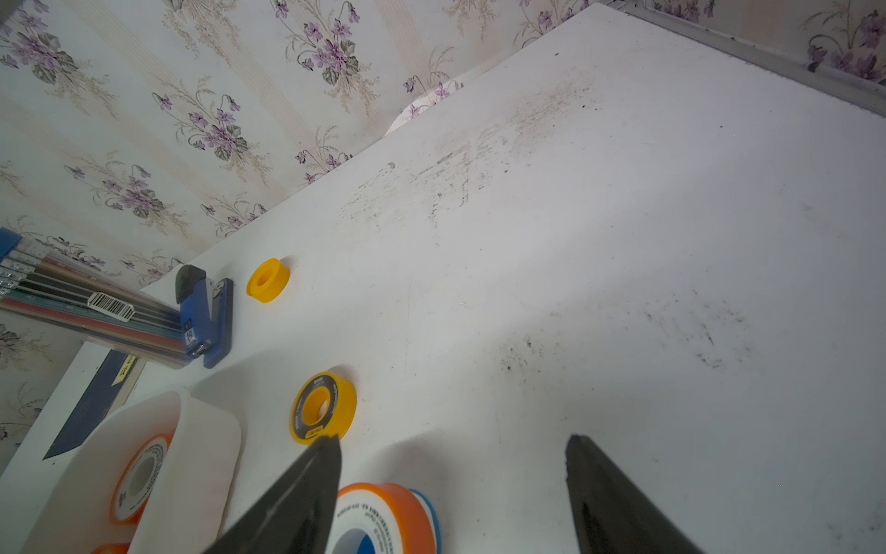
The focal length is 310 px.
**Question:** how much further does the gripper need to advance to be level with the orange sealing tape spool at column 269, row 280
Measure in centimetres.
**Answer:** 29.5

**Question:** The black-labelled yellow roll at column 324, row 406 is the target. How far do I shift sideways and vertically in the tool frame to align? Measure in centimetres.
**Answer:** left by 10.5; down by 12.4

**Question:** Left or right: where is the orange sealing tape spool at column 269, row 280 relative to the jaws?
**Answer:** left

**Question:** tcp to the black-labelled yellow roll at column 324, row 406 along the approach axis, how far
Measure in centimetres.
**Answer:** 12.6

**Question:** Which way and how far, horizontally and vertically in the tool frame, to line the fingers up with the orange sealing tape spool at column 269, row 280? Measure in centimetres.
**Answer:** left by 23.3; down by 9.8

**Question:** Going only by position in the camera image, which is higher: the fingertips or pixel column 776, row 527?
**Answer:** the fingertips

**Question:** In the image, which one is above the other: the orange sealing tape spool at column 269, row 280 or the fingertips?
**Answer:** the orange sealing tape spool at column 269, row 280

